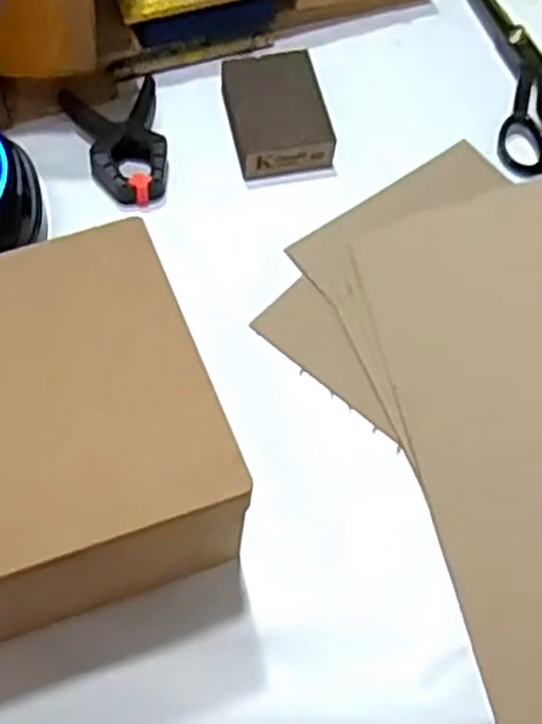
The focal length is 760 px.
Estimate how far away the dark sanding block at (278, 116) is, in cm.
57.4
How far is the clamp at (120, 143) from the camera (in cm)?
56.0
